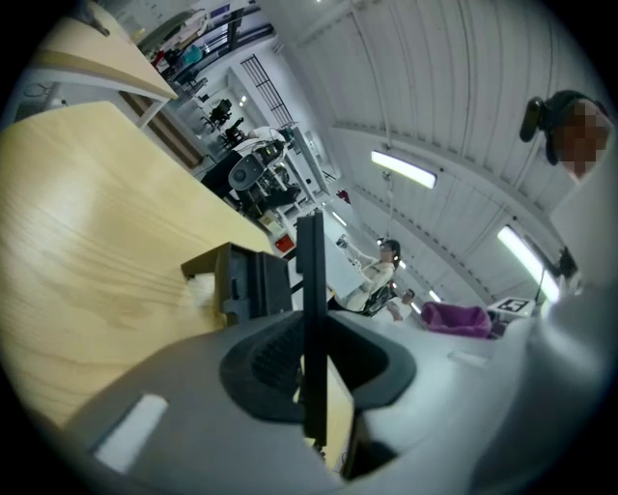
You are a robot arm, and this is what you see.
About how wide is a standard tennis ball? A tennis ball is about 6.7 centimetres across.
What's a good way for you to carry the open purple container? Hold its rim and keep it upright.
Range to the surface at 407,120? 1.38 metres.
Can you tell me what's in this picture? A tilted fisheye view of a workshop-like room shows a black gripper by a light wood table with a black object on it, a seated person, a purple container, another person at the right edge and long ceiling lights.
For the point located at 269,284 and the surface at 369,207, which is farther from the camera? The surface at 369,207.
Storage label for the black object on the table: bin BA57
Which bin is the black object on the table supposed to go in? Bin BA57
